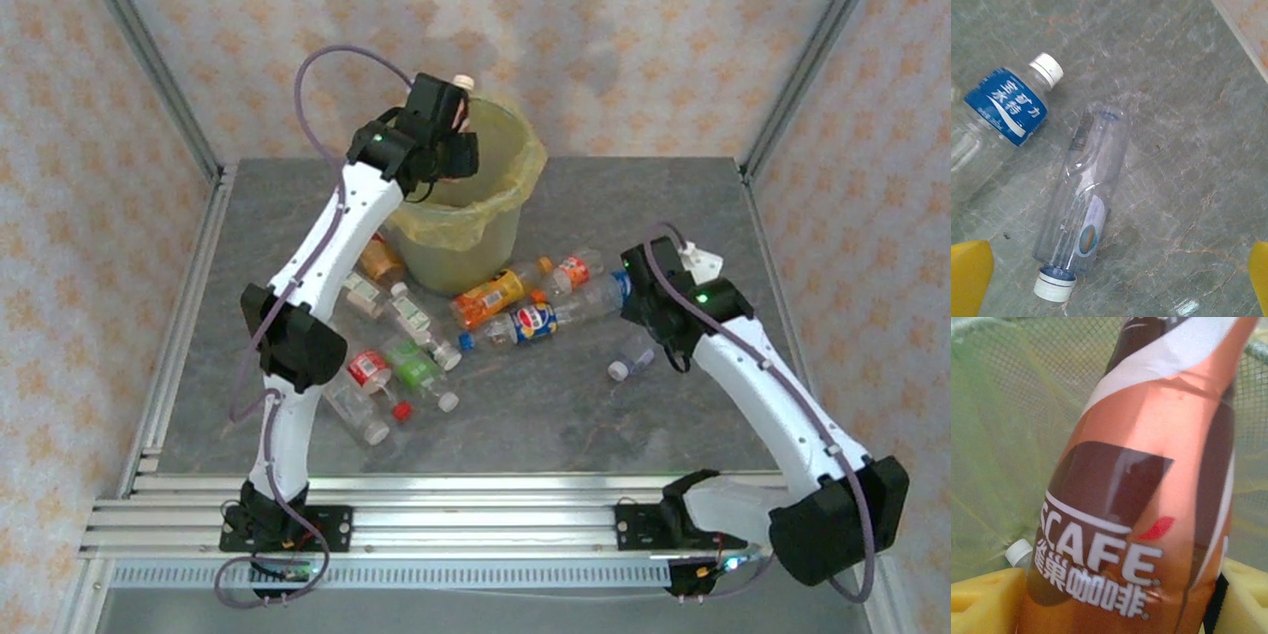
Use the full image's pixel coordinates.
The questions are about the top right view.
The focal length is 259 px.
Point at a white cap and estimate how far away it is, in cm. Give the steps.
Location: (1055, 286)
Edge pixels: (1035, 284), (1070, 291)
Size in the image = sqrt((1070 - 1035)**2 + (291 - 284)**2) = 36 px
Actual size ~ 3.1 cm
Distance = focal length * actual size / size in the image = 259 * 3.1 / 36 = 22.3 cm
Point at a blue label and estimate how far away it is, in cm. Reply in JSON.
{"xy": [999, 125], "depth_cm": 22.7}
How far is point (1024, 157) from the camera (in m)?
0.278
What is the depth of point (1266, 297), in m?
0.084
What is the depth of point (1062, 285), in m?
0.219
